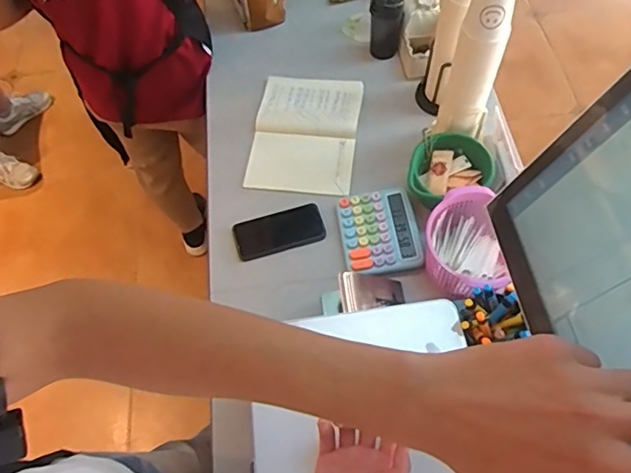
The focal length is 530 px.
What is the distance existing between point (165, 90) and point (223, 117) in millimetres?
158

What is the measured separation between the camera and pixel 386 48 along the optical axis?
1172mm

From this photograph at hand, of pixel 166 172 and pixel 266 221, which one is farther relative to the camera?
pixel 166 172

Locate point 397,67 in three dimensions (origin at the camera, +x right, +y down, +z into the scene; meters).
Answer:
(0.180, -0.372, 1.156)

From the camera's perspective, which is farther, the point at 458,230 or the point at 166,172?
the point at 166,172

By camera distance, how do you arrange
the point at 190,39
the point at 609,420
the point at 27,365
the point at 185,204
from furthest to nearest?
the point at 185,204 → the point at 190,39 → the point at 27,365 → the point at 609,420

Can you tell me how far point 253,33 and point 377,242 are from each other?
59.9 centimetres

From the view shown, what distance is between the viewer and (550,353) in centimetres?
30.1

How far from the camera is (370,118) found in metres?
1.086

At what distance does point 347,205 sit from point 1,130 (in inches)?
67.32

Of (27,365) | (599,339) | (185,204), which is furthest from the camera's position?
(185,204)

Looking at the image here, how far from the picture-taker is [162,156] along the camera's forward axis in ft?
4.784

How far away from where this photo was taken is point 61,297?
0.368 meters

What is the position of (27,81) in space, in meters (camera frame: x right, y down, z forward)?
(-1.204, -0.649, 2.202)

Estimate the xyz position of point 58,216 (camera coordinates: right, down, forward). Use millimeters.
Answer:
(-925, -71, 1897)

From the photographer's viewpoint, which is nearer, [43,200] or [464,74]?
[464,74]

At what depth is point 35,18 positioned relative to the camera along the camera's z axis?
2.025 m

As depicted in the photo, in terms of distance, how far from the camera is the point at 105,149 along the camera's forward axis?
77.21 inches

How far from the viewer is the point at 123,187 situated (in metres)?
1.889

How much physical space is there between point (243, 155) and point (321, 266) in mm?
295

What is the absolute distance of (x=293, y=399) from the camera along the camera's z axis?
0.332 m

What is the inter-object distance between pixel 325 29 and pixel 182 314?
1.013 metres

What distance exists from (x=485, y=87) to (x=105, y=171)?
4.915 ft
